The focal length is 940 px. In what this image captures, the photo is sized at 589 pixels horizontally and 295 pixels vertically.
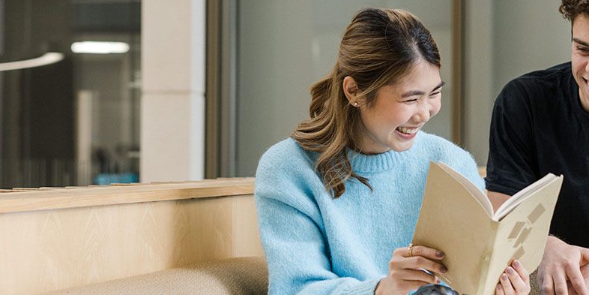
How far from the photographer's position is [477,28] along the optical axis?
4.89 m

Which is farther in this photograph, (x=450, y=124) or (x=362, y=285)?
(x=450, y=124)

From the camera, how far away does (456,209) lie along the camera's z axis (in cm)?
165

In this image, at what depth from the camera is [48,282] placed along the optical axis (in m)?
1.90

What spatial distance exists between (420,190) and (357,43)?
411mm

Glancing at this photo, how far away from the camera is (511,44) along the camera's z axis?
4.92 meters

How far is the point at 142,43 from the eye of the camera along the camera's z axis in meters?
5.24

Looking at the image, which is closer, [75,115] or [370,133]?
[370,133]

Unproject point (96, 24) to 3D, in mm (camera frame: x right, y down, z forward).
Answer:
(-1186, -736, 5700)

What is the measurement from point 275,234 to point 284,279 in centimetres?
12

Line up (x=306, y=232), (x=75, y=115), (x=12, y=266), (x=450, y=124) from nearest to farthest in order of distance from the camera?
(x=12, y=266) → (x=306, y=232) → (x=450, y=124) → (x=75, y=115)

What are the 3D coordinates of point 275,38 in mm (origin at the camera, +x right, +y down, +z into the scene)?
(-107, -611, 5313)

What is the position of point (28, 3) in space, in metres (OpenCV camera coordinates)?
(-1.64, -0.89, 5.88)

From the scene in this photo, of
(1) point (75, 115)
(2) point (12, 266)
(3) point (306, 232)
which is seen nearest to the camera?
(2) point (12, 266)

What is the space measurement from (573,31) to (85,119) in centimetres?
395

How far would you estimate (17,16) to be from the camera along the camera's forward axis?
19.4 ft

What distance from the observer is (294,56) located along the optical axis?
5279mm

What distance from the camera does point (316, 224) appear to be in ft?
7.37

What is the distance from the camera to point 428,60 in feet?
7.31

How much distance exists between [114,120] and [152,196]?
135 inches

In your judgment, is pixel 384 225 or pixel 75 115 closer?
pixel 384 225

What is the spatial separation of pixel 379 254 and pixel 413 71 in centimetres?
46

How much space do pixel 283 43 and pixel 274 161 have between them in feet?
10.2
